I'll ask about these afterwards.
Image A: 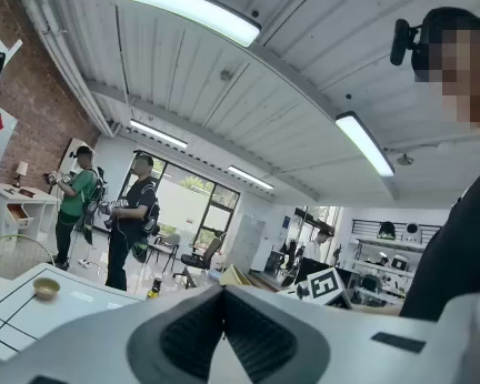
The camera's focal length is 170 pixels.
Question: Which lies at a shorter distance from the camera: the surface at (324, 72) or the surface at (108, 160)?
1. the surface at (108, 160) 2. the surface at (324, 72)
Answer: 2

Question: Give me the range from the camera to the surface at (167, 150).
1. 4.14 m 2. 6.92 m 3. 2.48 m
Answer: 1

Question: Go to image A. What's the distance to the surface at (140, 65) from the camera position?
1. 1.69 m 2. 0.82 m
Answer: 1

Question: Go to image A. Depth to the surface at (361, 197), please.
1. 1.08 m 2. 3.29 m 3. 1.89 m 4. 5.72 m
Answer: 2

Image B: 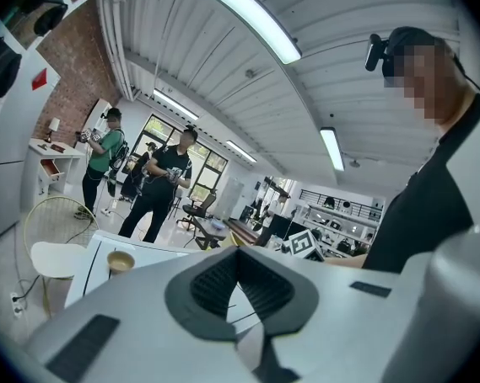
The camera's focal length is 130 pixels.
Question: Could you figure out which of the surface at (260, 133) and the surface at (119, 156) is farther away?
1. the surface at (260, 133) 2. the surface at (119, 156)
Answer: 1

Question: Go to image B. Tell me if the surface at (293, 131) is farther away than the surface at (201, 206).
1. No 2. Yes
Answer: 1

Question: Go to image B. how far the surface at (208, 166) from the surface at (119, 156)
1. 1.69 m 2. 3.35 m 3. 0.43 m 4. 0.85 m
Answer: 2

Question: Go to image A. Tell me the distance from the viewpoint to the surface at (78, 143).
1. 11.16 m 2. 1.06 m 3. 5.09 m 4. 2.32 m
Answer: 4

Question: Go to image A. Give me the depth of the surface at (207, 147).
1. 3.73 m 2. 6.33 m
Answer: 1

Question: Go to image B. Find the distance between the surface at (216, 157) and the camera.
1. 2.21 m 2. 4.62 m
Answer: 2

